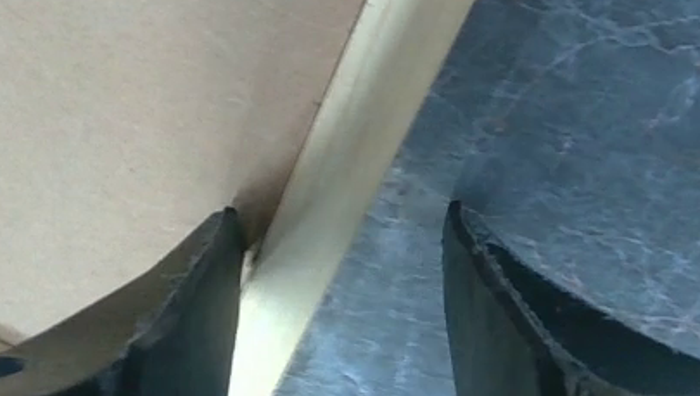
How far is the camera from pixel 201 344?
105mm

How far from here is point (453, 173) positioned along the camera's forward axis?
5.82 inches

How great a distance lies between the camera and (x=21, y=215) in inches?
6.74

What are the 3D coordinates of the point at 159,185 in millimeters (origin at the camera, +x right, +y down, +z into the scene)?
(-40, -3, 160)

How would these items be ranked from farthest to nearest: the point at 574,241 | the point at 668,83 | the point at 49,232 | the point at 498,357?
the point at 49,232
the point at 574,241
the point at 668,83
the point at 498,357

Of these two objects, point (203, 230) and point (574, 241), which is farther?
point (574, 241)

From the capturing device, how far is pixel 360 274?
6.55 inches

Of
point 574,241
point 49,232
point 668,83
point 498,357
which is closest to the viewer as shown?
point 498,357

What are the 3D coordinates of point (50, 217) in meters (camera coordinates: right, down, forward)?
(-0.068, 0.004, 0.170)

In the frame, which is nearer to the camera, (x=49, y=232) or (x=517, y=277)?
(x=517, y=277)

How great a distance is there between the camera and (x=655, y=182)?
14.0cm

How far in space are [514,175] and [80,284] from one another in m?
0.105

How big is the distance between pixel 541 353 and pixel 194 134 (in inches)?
3.65

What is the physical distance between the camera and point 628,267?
151 millimetres

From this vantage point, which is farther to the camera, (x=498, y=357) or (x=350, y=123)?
(x=350, y=123)

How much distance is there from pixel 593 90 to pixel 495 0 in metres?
0.024

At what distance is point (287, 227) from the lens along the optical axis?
158 millimetres

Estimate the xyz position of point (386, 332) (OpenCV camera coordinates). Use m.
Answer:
(0.008, 0.031, 0.174)

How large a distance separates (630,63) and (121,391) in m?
0.100

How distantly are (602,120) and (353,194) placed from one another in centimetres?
5.0

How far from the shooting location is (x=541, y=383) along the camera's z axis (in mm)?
74

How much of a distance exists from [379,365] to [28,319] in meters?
0.089

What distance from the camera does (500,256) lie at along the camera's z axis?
0.115 metres
